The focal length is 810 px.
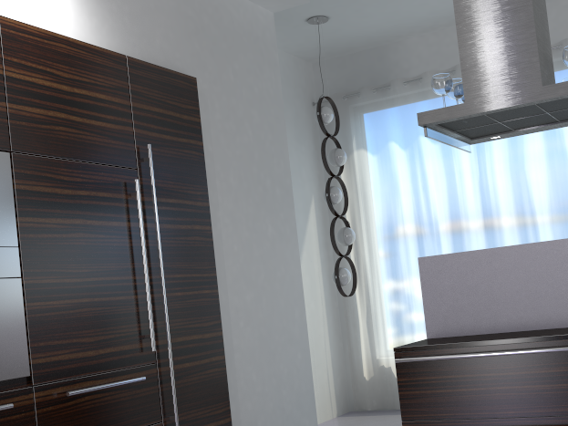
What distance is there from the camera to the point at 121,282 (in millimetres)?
4029

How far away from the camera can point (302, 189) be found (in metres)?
7.69

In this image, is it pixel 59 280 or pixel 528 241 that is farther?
pixel 528 241

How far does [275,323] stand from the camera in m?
5.30

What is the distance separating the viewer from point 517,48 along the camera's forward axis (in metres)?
4.22

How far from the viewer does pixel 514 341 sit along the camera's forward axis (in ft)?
11.9

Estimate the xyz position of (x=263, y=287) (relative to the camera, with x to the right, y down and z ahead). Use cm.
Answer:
(-13, 48, 524)

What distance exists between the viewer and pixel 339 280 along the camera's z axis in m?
6.59

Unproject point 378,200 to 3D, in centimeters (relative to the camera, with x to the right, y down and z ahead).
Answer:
(91, -12, 770)

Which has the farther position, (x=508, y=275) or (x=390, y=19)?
(x=390, y=19)

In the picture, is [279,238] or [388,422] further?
[388,422]

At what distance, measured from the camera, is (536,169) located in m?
6.96

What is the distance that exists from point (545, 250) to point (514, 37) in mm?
1133

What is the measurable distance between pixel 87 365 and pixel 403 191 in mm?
4460

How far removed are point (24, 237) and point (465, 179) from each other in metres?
4.69

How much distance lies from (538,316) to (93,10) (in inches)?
108

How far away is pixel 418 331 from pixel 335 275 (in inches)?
52.8

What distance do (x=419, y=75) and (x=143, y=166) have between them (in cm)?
397

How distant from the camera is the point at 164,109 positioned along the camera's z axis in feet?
14.9

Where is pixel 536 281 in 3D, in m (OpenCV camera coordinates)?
(1.29, 0.35, 4.04)

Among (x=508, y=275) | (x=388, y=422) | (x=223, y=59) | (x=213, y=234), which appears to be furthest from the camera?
(x=388, y=422)

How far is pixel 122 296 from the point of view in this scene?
4.02 m

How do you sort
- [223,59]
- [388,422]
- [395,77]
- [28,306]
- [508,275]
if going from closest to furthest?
[28,306] → [508,275] → [223,59] → [388,422] → [395,77]
